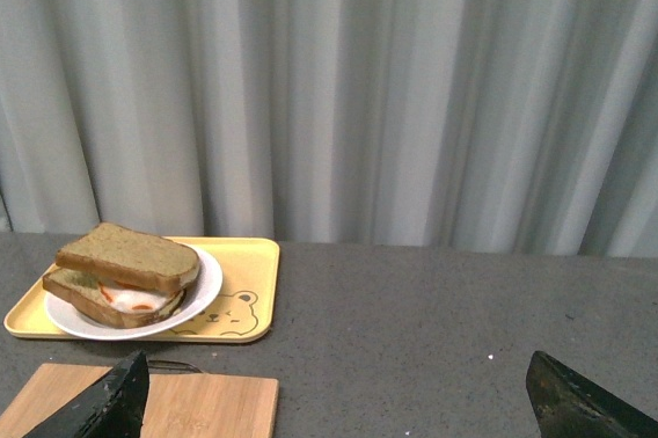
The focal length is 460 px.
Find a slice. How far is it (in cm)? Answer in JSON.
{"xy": [144, 260], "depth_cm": 51.4}
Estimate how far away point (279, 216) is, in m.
0.753
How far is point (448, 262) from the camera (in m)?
0.668
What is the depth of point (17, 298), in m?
0.593
